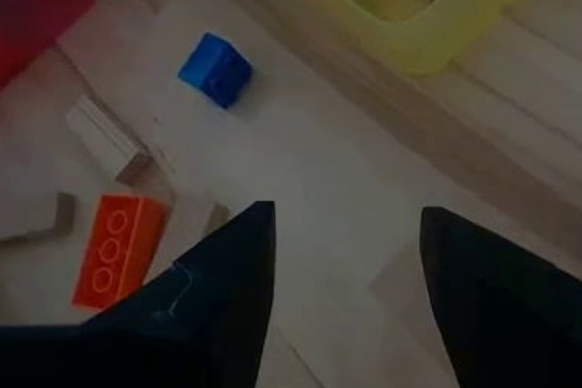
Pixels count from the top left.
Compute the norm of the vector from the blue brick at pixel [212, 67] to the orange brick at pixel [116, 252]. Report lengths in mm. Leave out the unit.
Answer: 116
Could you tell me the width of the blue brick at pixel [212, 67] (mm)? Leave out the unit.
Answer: 37
